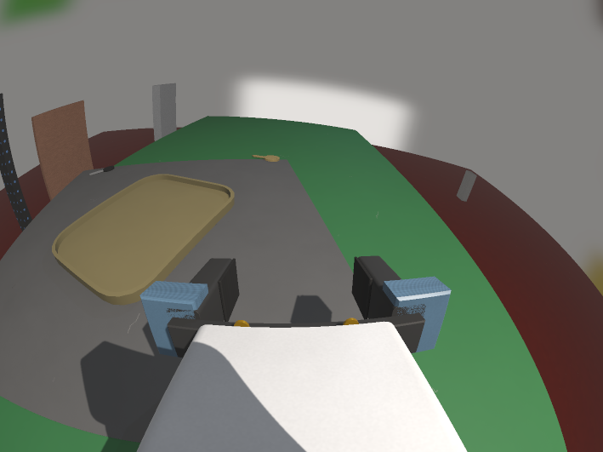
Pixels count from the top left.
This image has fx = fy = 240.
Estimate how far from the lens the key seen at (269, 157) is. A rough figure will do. 0.43m.
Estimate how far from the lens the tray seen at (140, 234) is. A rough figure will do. 0.20m.
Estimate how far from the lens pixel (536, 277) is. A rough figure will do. 1.52m.
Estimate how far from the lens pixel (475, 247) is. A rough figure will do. 1.82m.
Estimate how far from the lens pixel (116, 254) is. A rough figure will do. 0.17m.
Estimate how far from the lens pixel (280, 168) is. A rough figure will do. 0.39m.
